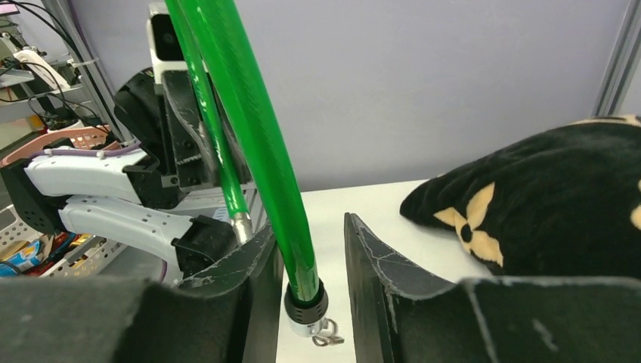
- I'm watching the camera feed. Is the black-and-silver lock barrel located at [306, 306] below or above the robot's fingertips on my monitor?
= below
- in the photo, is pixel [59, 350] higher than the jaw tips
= no
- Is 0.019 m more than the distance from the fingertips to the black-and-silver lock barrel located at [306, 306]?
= no
